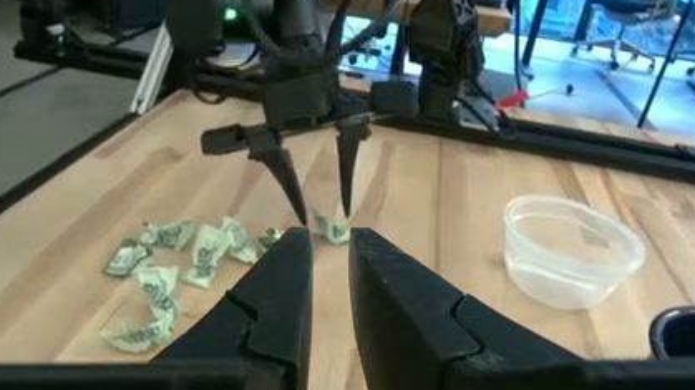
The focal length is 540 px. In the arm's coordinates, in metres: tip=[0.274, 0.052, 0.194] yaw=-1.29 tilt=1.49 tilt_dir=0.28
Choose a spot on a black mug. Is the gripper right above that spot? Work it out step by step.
Black mug: at (694, 332)
Where the gripper would land: below the picture
Error right in the picture ≈ 0.218 m
Error up in the picture ≈ 0.137 m
Picture right, in the arm's axes = (cos(yaw), sin(yaw)) = (cos(-1.29), sin(-1.29)) = (0.277, -0.961)
Picture up, in the arm's axes = (-sin(yaw), cos(yaw)) = (0.961, 0.277)
Move = error right * picture right + error up * picture up = 0.218 * (0.277, -0.961) + 0.137 * (0.961, 0.277) = (0.192, -0.172) m
Target = tip + move = (0.274, 0.052) + (0.192, -0.172) = (0.466, -0.120) m
Length of the move = sqrt(0.192^2 + (-0.172)^2) = 0.258 m
Lined up (within 0.02 m)? 0.258 >= 0.02, so no
